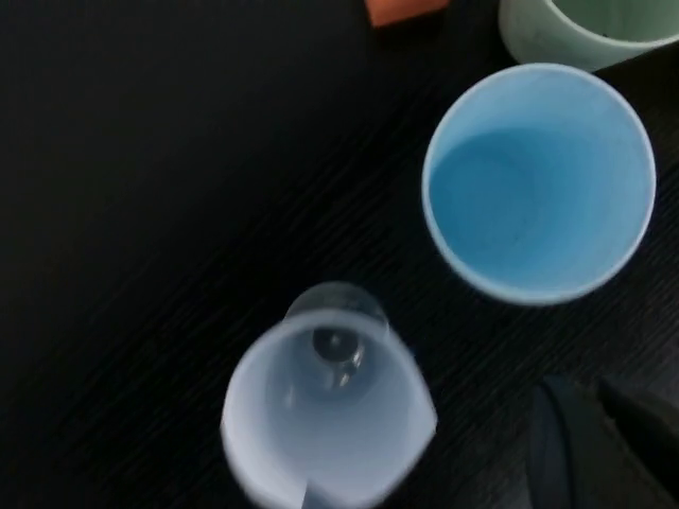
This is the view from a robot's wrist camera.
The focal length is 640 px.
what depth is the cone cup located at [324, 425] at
23.5 centimetres

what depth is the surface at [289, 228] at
31.0 centimetres

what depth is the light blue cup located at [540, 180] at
29.8 centimetres

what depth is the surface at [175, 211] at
31.2 centimetres

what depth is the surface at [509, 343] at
30.5 centimetres

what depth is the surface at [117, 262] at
31.2 centimetres

